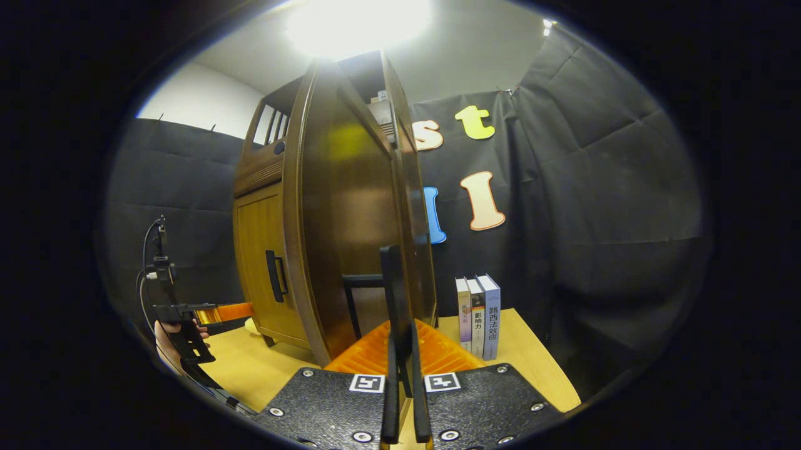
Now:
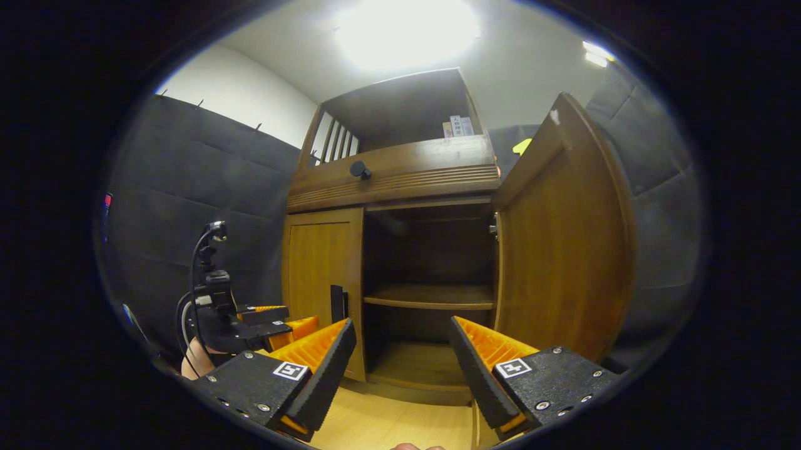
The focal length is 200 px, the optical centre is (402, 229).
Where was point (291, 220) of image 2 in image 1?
[238, 203]
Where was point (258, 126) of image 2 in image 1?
[212, 127]
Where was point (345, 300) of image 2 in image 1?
[279, 262]
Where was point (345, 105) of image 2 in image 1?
[284, 96]
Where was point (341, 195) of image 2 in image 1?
[271, 172]
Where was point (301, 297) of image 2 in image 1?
[252, 270]
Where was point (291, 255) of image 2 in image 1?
[240, 234]
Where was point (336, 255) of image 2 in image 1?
[270, 224]
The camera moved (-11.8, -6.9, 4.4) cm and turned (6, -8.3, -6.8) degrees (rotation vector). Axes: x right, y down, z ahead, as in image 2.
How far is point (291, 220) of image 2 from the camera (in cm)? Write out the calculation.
Same point in image 1: (238, 203)
Lens distortion: too large to triangulate
Estimated depth ≈ 50.9 cm
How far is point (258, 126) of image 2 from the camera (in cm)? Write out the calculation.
Same point in image 1: (212, 127)
Lens distortion: too large to triangulate
Estimated depth ≈ 104.4 cm
